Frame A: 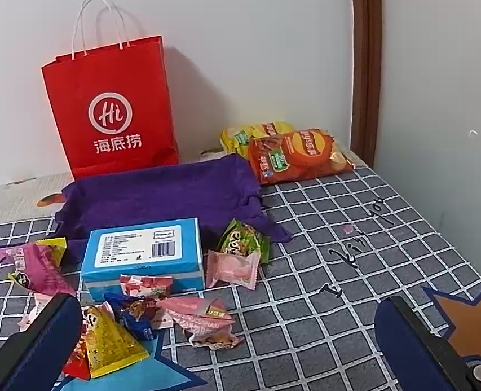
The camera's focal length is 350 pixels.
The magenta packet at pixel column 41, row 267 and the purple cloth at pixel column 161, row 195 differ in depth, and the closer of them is the magenta packet.
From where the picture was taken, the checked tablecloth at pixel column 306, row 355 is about 34.6 cm away.
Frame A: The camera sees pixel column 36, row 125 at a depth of 68.3 cm.
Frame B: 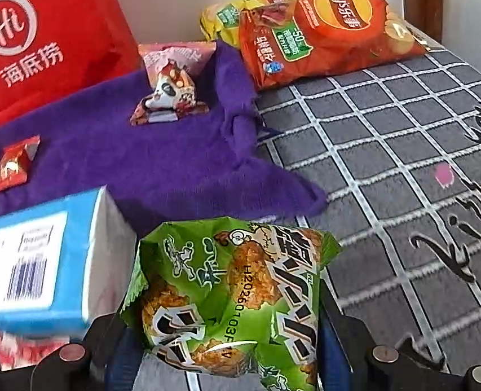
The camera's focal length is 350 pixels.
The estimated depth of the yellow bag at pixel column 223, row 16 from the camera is 37.9 cm.
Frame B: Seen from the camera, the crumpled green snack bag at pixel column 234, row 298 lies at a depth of 9.3 cm.
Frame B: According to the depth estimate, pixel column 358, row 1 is 31.8 cm from the camera.
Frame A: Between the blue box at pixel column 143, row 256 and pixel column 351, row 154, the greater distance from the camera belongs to pixel column 351, row 154.
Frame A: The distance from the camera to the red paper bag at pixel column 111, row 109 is 60.3 cm.
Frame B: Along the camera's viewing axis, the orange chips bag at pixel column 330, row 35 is 31.4 cm out.
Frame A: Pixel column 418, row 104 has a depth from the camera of 65.7 cm.
